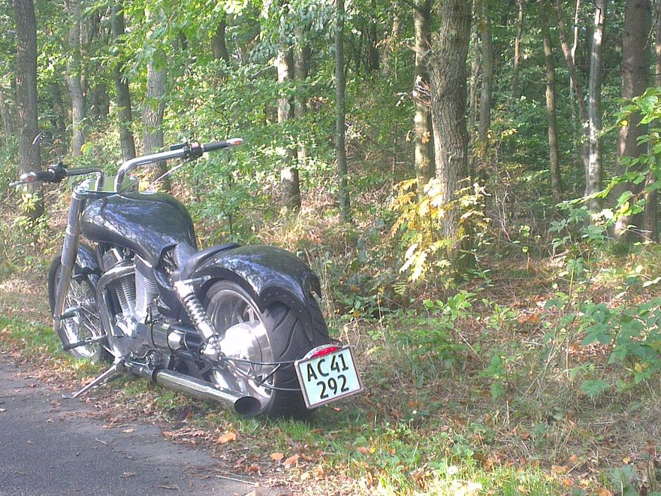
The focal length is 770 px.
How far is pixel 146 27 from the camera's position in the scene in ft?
36.1

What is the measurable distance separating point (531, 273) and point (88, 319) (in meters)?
4.78

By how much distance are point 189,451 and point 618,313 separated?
2932mm

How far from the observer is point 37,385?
20.5ft

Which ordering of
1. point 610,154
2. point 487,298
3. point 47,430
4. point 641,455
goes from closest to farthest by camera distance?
point 641,455 → point 47,430 → point 487,298 → point 610,154

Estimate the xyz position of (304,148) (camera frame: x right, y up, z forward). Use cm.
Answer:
(-41, 159, 1231)

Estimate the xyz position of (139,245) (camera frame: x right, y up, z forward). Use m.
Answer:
(-1.39, 0.02, 5.59)

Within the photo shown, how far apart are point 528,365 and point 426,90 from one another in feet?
15.2

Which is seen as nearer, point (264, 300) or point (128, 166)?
point (264, 300)

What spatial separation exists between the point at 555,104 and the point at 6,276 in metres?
11.6

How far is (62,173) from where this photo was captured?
20.4 feet

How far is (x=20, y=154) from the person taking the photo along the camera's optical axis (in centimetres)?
1464

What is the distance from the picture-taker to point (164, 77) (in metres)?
14.2

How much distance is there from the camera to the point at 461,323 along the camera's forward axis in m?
7.02

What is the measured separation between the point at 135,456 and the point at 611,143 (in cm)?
1736

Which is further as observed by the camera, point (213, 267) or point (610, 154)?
point (610, 154)

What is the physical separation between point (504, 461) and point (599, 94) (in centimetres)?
1071

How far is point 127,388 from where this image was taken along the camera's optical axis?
5.92 meters

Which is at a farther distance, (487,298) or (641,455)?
(487,298)

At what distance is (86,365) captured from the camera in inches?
260

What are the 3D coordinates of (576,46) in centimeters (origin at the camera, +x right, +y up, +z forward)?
(538, 440, 1700)

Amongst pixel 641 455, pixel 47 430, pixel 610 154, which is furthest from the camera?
pixel 610 154

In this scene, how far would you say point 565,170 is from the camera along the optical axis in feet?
71.2
